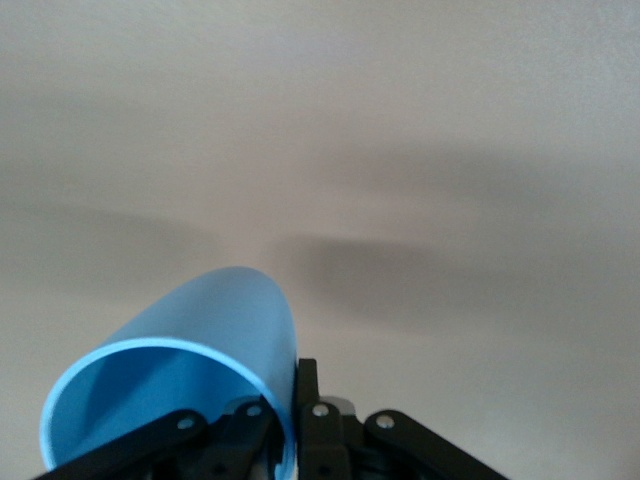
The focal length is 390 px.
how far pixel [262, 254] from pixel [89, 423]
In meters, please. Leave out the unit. 0.194
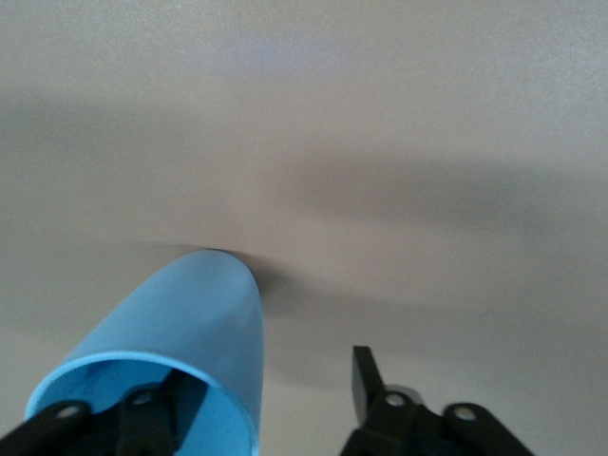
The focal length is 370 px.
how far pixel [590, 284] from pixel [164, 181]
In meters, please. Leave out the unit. 0.247
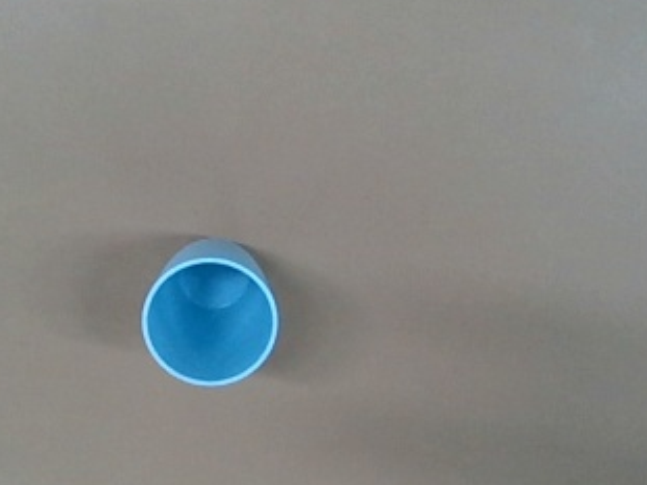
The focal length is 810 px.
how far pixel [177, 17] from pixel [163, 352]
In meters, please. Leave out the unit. 0.217
